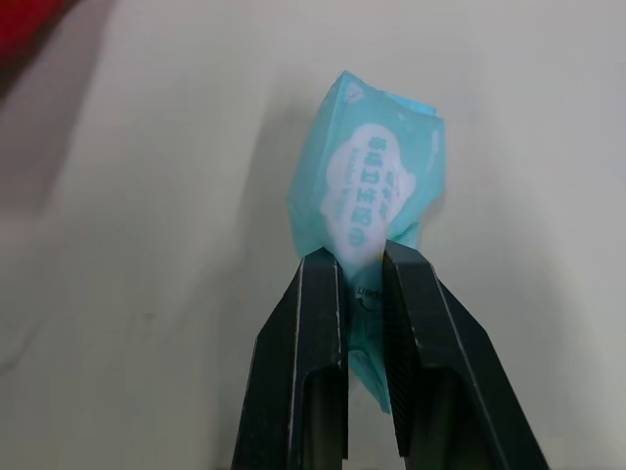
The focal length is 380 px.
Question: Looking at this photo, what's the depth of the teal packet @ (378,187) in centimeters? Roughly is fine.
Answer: About 9 cm.

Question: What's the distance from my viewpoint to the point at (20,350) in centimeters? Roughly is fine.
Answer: It's roughly 11 cm from the lens.

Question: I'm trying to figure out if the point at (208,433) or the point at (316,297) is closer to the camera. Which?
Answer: That would be the point at (316,297).

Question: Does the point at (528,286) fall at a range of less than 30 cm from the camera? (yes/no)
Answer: yes

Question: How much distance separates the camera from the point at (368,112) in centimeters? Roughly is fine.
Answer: Somewhere near 10 cm.

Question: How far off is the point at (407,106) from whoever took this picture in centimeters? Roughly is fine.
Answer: About 12 cm from the camera.

